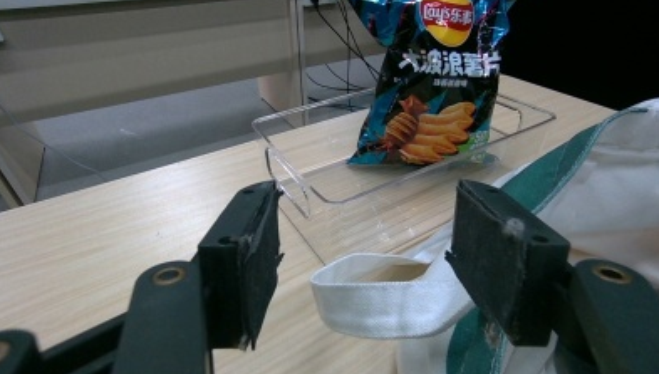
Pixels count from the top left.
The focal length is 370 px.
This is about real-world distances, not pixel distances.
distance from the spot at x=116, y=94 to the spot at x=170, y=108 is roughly 77.0cm
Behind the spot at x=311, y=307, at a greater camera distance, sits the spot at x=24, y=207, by 10.3cm.
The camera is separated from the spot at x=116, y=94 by 133.2cm.
